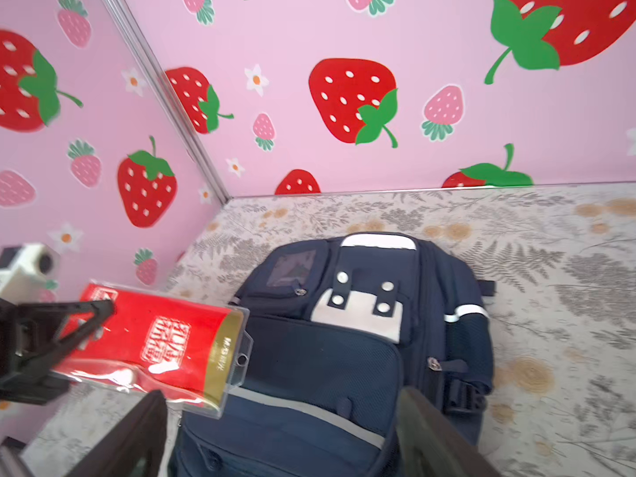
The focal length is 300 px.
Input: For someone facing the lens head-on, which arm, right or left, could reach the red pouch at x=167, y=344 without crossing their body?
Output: right
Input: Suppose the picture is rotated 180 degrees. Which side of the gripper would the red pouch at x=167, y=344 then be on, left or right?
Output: right
